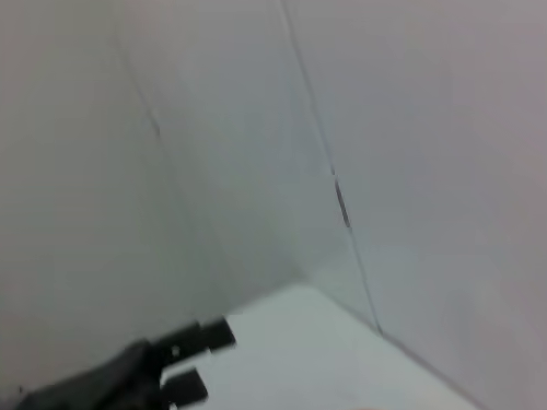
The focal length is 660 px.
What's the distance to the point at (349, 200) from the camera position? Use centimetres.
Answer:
62.9cm
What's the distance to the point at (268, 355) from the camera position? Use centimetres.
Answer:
76.1cm
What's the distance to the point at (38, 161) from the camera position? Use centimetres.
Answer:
101.3cm
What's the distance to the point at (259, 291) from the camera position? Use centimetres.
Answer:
105.4cm
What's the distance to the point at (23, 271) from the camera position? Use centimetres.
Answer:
104.6cm
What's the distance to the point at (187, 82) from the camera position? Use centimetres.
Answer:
94.4cm
